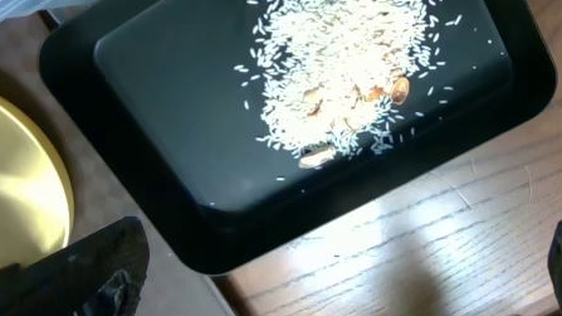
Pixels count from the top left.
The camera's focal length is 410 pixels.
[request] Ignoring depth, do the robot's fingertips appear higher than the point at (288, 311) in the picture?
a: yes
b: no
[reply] a: yes
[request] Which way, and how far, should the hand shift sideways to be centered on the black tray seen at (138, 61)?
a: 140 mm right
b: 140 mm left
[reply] b: 140 mm left
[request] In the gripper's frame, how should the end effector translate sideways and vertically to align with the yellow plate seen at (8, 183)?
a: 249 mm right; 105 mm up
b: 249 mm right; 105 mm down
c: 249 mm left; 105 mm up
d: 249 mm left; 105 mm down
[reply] d: 249 mm left; 105 mm down
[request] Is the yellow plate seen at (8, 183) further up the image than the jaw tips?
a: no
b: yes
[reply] b: yes
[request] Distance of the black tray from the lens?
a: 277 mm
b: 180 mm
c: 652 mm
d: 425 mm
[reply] a: 277 mm
